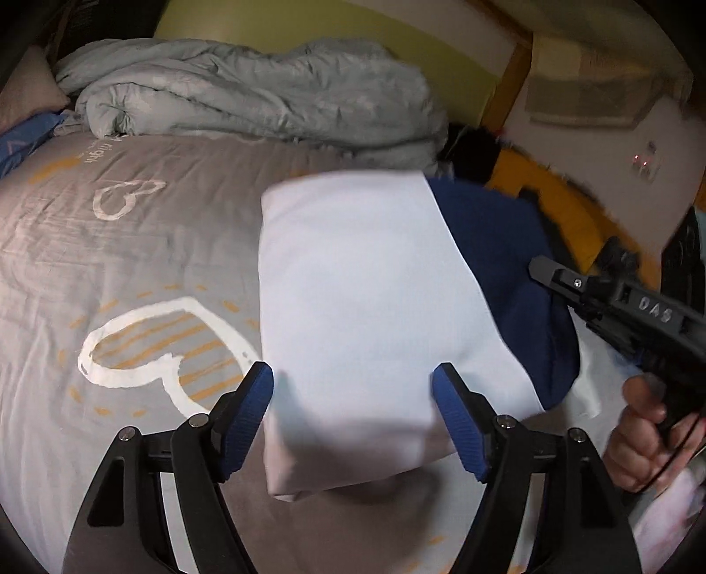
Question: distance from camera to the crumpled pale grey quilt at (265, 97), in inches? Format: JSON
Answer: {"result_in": 19.3}

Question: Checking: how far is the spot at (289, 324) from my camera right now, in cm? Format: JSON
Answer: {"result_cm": 13.4}

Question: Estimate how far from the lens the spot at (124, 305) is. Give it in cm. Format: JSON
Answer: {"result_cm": 15.7}

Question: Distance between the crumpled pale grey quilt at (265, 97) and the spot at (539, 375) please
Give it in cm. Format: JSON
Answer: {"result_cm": 69.9}

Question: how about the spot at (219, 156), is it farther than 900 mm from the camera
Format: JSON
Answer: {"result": false}

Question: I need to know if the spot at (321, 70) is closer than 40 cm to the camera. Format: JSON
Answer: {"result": false}

